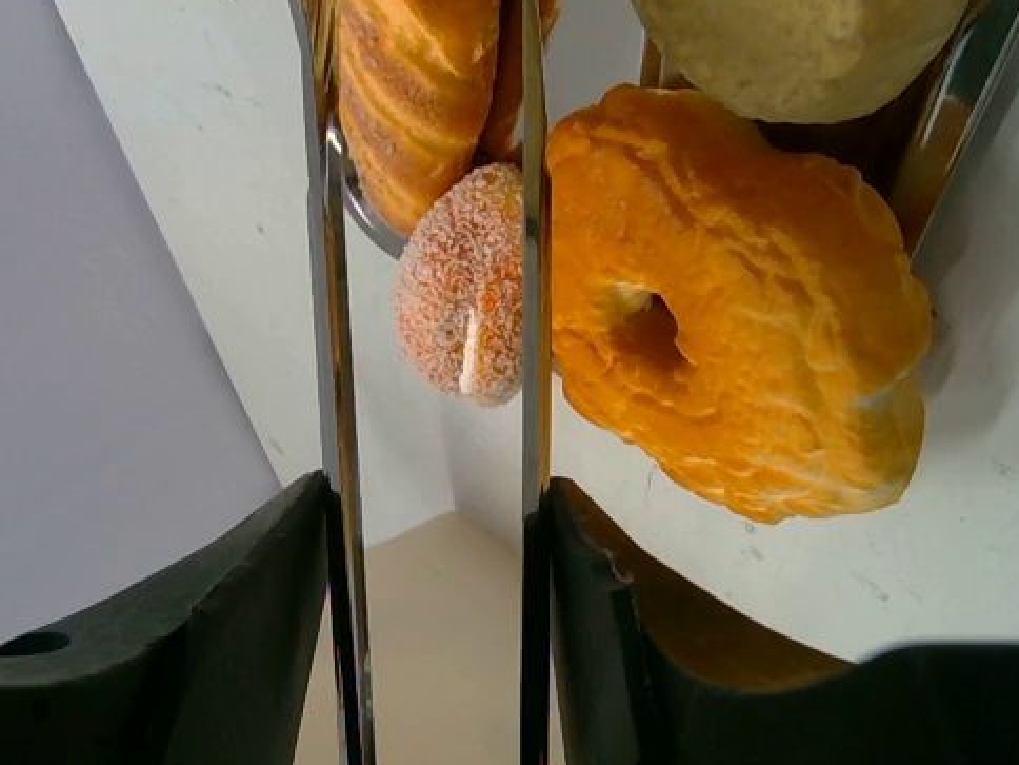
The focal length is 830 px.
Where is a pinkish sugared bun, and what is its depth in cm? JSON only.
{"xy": [460, 285], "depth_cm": 30.0}
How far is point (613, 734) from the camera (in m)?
0.078
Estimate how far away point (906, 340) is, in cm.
18.0
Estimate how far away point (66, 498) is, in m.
0.874
